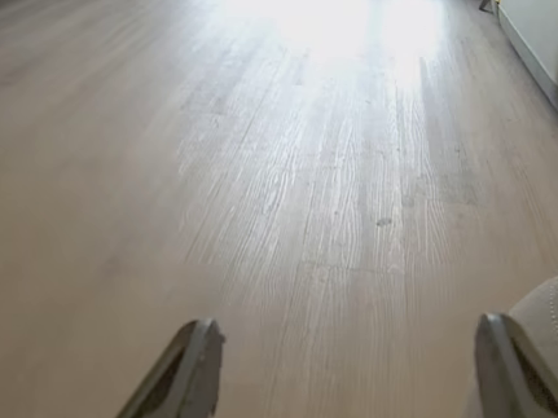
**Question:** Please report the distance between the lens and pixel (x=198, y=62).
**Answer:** 1.96 m.

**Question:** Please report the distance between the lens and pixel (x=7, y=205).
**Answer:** 1.18 m.

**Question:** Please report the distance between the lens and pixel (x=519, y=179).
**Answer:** 1.42 m.

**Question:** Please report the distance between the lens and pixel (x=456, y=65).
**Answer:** 2.16 m.

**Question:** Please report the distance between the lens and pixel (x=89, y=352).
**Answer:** 0.87 m.

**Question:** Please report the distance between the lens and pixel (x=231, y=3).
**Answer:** 2.62 m.

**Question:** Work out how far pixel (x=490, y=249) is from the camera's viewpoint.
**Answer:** 1.15 m.

